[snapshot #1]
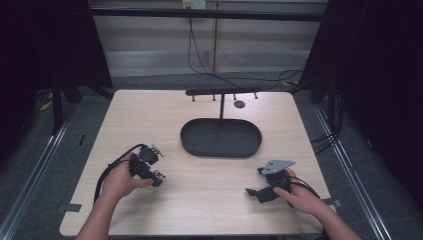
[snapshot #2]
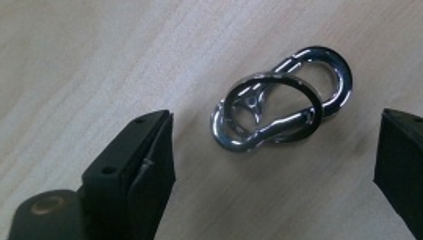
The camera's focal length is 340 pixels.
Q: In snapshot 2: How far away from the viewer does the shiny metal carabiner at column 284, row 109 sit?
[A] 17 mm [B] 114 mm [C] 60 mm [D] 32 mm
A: B
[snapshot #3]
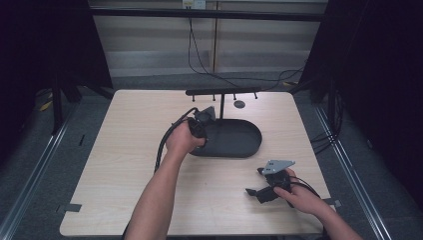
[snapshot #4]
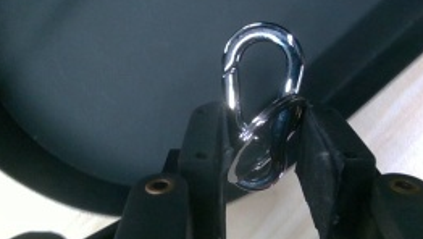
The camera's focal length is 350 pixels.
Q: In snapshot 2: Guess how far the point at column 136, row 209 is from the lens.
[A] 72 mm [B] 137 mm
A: A
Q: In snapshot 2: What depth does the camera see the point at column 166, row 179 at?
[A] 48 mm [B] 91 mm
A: B
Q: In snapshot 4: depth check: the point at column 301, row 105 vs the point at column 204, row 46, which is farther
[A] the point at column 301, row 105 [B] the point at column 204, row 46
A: B
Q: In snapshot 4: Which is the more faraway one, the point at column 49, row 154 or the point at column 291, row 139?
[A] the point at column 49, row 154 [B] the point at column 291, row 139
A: A
